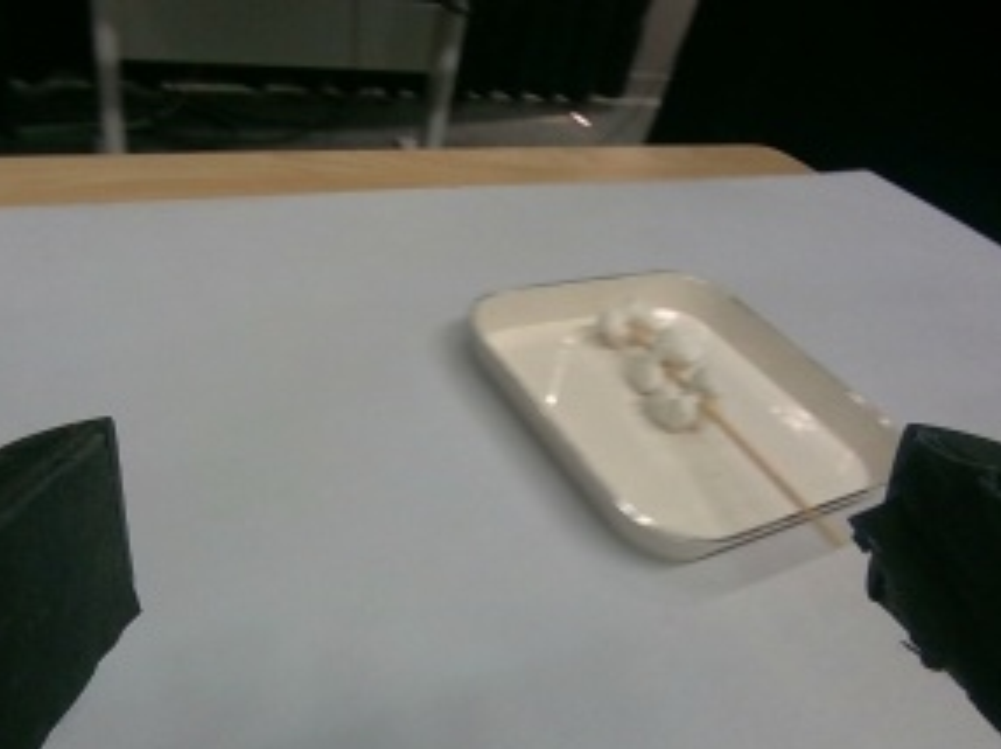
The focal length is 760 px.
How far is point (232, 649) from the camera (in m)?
0.210
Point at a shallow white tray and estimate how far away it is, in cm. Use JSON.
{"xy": [701, 488], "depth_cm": 29.3}
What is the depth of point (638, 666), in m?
0.230
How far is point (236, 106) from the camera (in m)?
2.016
